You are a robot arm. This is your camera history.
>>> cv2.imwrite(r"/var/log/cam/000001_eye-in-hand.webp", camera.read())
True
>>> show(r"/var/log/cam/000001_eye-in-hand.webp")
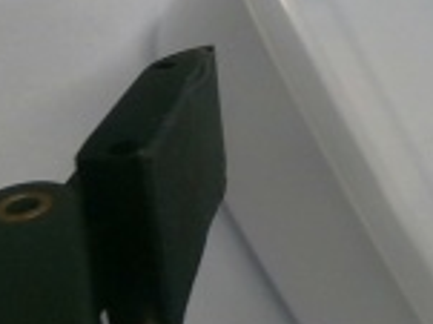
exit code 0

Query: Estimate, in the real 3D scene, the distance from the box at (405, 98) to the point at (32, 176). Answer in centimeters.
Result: 8.2 cm.
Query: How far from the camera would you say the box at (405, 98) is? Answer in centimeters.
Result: 12.1 cm.
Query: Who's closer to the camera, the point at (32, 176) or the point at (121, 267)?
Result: The point at (121, 267).
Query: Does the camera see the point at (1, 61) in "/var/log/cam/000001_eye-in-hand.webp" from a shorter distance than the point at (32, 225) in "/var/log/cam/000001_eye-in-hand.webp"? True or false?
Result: False.
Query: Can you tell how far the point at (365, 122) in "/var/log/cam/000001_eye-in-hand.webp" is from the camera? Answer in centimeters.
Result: 11.6 cm.
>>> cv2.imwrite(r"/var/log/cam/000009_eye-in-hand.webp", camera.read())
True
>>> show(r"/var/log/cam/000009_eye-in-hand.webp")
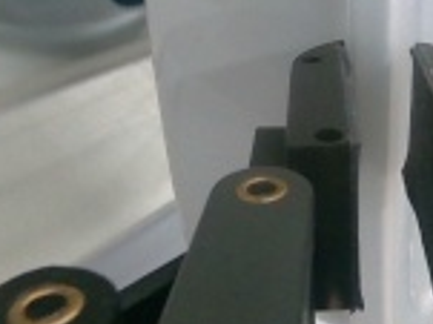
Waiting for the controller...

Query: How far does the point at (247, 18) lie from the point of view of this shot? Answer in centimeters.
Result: 14.1 cm.
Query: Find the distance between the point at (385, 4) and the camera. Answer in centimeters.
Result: 10.8 cm.
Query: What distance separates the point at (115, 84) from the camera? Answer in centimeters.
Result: 50.3 cm.
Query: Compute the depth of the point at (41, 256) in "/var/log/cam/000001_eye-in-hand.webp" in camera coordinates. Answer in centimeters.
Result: 6.8 cm.
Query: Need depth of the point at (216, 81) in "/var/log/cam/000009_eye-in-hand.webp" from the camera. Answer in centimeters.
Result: 15.7 cm.
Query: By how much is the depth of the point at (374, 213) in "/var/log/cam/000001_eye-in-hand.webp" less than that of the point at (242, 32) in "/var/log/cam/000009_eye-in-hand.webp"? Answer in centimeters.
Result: 2.5 cm.
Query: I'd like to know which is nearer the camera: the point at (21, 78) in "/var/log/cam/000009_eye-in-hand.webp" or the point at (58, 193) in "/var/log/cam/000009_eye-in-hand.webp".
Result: The point at (21, 78) in "/var/log/cam/000009_eye-in-hand.webp".
